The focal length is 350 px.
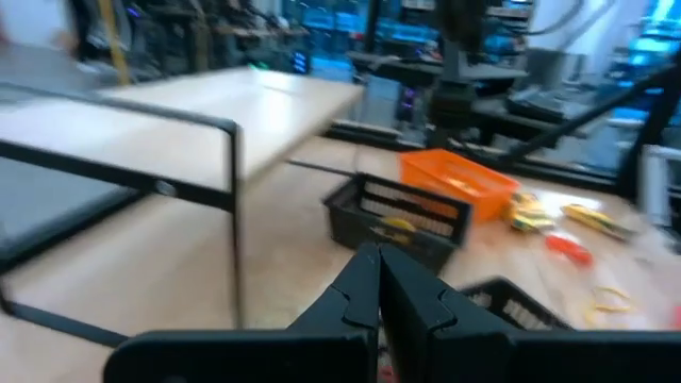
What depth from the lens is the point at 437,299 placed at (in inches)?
2.74

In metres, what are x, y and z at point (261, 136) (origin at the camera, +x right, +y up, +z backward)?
(-0.062, 0.044, -0.259)

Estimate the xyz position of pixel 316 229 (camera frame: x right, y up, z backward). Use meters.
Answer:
(-0.033, -0.043, -0.432)

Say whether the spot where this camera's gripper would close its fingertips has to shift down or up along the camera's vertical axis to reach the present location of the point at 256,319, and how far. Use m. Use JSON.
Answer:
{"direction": "down", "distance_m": 0.088}

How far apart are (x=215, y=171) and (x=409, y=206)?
0.994ft

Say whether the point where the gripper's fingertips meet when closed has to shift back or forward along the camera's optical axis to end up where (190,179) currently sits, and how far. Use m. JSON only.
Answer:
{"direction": "forward", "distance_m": 0.073}

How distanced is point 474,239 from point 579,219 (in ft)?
0.713

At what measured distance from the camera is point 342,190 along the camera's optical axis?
0.429 metres

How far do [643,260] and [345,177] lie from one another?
43.9 centimetres

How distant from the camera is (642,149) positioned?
0.631 m

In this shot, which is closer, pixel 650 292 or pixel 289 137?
pixel 289 137

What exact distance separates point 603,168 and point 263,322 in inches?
31.13

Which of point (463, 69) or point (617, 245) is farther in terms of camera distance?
point (463, 69)

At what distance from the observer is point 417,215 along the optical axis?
0.449 m

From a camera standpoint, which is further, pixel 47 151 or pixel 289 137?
pixel 289 137

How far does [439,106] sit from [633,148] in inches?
14.45

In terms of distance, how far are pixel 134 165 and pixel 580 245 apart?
53.4cm

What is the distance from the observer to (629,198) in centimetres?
65.6

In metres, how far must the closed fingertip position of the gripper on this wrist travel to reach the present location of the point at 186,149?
0.161

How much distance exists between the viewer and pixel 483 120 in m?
0.963

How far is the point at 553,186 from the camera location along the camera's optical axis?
67.0 cm

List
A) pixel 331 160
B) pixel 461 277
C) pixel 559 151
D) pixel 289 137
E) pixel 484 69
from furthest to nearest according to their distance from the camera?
pixel 484 69 > pixel 559 151 > pixel 331 160 > pixel 461 277 > pixel 289 137

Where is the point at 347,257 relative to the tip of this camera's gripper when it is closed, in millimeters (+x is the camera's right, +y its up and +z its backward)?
(-5, -52, -276)

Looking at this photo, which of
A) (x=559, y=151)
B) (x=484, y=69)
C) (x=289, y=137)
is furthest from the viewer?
(x=484, y=69)

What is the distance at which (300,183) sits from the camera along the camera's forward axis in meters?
0.546

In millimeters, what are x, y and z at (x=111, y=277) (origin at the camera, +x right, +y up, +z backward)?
(-215, -77, -317)

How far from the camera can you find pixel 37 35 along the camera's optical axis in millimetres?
4037
